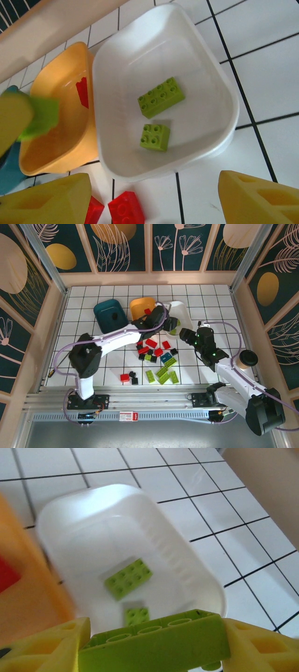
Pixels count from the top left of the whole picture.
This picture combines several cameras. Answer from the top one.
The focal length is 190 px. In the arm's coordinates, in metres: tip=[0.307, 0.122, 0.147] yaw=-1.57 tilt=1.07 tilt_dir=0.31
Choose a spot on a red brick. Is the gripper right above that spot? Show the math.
Red brick: at (82, 92)
Spot straight below the gripper: (216, 201)
Error right in the picture ≈ -0.209 m
Error up in the picture ≈ 0.203 m
Picture right, in the arm's axes = (cos(yaw), sin(yaw)) = (cos(-1.57), sin(-1.57)) = (0.001, -1.000)
Picture up, in the arm's axes = (-sin(yaw), cos(yaw)) = (1.000, 0.001)
Move = error right × picture right + error up × picture up = -0.209 × (0.001, -1.000) + 0.203 × (1.000, 0.001) = (0.203, 0.209) m
Target = tip + move = (0.307, 0.122) + (0.203, 0.209) = (0.510, 0.331) m
Distance to move = √(0.203² + 0.209²) = 0.291 m
Lined up (within 0.02 m)? 0.291 ≥ 0.02, so no
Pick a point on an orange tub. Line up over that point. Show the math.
Orange tub: at (69, 119)
Spot straight below the gripper: (216, 201)
Error right in the picture ≈ -0.263 m
Error up in the picture ≈ 0.167 m
Picture right, in the arm's axes = (cos(yaw), sin(yaw)) = (cos(-1.57), sin(-1.57)) = (0.001, -1.000)
Picture up, in the arm's axes = (-sin(yaw), cos(yaw)) = (1.000, 0.001)
Move = error right × picture right + error up × picture up = -0.263 × (0.001, -1.000) + 0.167 × (1.000, 0.001) = (0.167, 0.263) m
Target = tip + move = (0.307, 0.122) + (0.167, 0.263) = (0.474, 0.385) m
Distance to move = √(0.167² + 0.263²) = 0.312 m
Lined up before moving (within 0.02 m)? 0.312 ≥ 0.02, so no
